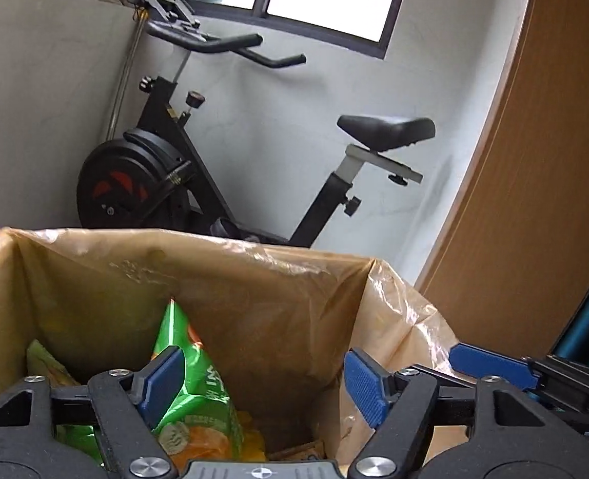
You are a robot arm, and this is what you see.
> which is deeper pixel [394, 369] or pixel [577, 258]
Pixel [577, 258]
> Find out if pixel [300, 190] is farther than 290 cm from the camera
No
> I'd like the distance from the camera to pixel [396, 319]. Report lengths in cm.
About 27.0 cm
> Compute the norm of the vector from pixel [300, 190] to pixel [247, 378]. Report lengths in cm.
About 101.8 cm
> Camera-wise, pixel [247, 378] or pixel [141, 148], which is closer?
Pixel [247, 378]
